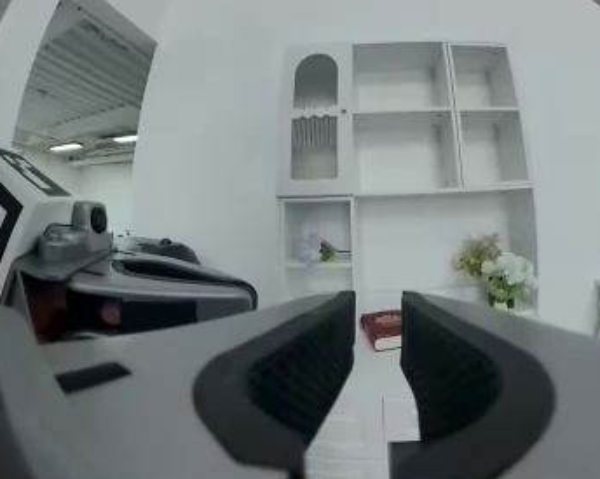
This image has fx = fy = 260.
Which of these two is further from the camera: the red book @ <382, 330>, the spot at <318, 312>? Farther: the red book @ <382, 330>
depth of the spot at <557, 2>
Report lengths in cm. 65.3 cm.
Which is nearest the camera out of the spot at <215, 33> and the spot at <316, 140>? It's the spot at <316, 140>.
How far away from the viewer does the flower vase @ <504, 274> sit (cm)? Looks like 63.6 cm.
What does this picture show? A gripper's dark-padded jaws are in front of a white shelving unit in a white room, with a red book and flowers in view.
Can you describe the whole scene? A gripper with two dark, ridged pads faces a white wall unit with open shelves and an arched cabinet door. A red book lies between the pads, with a bunch of white and yellowish flowers to the right and a smaller flower on a shelf. At the left there is grey and black equipment, and an opening shows a ceiling with lights beyond.
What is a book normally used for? Reading
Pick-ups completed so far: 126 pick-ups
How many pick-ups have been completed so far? So far, 126 pick-ups have been completed.
